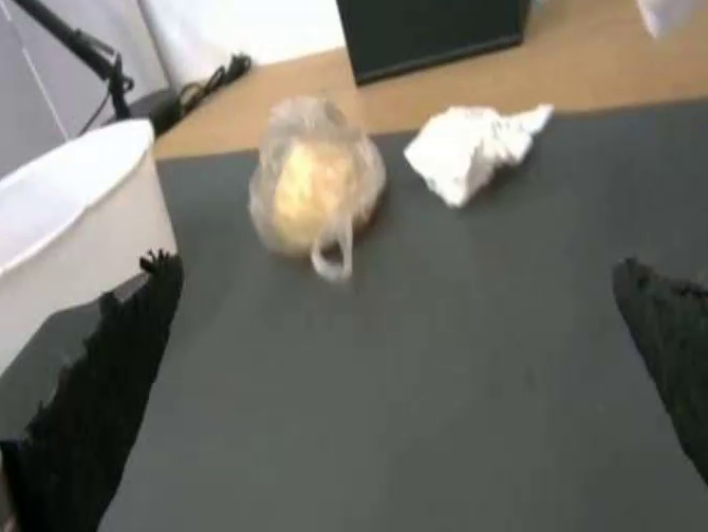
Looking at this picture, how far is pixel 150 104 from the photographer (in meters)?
0.862

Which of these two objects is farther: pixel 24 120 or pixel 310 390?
pixel 24 120

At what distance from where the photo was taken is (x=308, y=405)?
0.292 metres

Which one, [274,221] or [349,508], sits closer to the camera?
[349,508]

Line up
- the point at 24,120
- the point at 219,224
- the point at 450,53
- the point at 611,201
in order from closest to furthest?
the point at 611,201 → the point at 219,224 → the point at 450,53 → the point at 24,120

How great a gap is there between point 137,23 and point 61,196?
0.595 metres

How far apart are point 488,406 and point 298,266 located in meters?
0.185

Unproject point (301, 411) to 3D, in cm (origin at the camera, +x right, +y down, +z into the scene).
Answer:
(-2.9, 6.2, 29.0)

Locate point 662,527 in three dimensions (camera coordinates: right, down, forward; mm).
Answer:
(115, 73, 189)

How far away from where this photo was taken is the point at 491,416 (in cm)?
24.7

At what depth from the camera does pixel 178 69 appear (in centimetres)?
103.8

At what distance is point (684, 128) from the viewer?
13.91 inches

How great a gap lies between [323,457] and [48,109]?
1.242m

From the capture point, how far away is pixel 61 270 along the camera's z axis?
32.4 centimetres

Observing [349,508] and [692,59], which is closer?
[349,508]

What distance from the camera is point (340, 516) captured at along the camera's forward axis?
0.237 meters

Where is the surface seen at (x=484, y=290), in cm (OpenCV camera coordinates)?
(7.8, 1.1, 30.8)

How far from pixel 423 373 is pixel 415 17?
15.39 inches

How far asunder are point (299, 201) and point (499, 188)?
14.6cm

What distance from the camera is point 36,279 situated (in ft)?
1.027

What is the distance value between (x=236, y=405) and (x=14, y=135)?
43.19 inches

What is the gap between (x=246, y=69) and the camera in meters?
0.909

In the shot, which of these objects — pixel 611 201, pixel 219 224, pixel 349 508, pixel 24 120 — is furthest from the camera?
pixel 24 120
